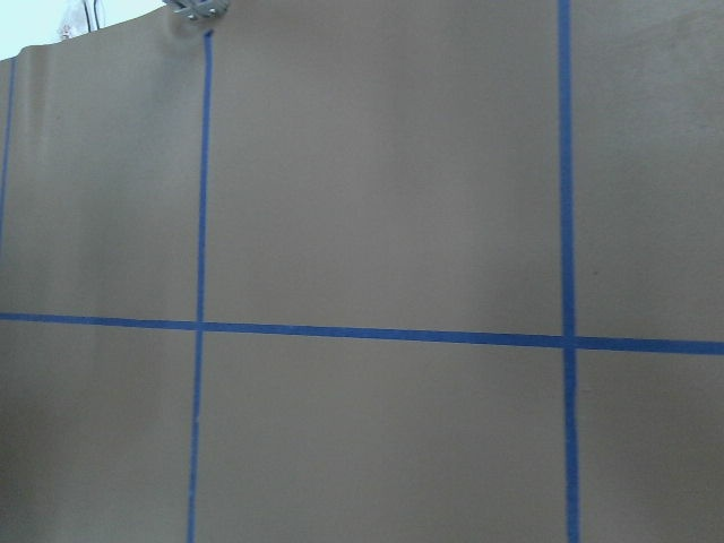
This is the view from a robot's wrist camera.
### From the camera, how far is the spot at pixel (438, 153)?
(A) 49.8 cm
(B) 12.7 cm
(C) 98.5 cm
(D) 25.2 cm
A

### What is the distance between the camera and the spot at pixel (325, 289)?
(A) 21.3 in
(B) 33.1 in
A

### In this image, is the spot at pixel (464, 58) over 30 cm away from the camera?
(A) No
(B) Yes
B

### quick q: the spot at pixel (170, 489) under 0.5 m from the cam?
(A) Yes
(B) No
B

